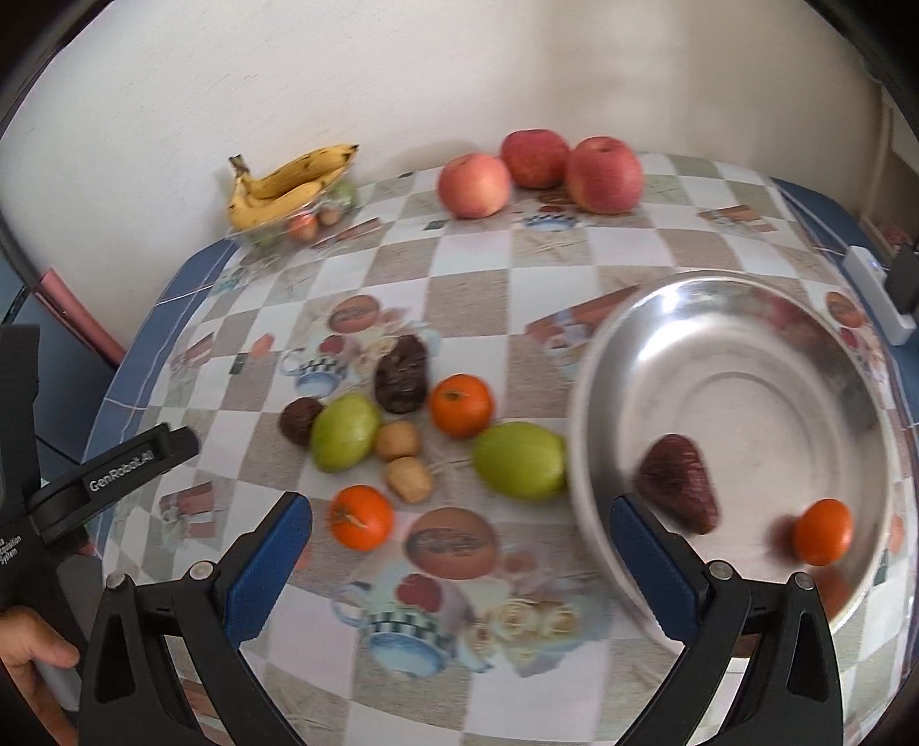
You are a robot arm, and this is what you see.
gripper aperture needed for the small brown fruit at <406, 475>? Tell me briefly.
28 millimeters
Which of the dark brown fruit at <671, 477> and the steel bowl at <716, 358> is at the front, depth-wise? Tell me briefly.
It looks like the dark brown fruit is nearer.
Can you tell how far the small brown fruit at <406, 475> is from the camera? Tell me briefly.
It's about 185 millimeters away.
